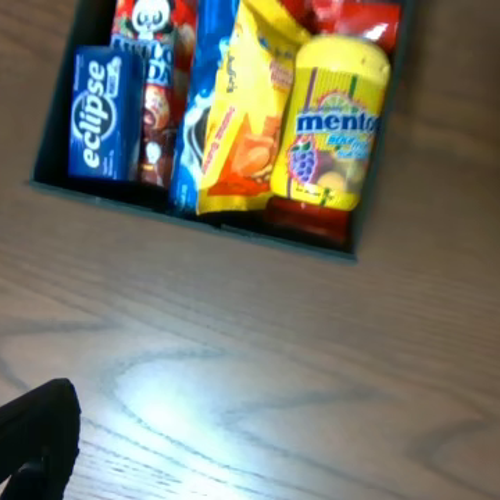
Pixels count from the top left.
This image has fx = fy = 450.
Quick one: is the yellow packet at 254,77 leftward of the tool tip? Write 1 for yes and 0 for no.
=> 1
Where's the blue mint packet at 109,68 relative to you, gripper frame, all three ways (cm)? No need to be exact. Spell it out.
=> eleven centimetres left, then six centimetres up, then twenty-one centimetres forward
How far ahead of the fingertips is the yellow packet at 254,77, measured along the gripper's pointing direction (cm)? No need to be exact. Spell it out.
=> nineteen centimetres
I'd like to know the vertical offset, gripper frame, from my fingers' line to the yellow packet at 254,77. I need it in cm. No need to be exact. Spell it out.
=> five centimetres up
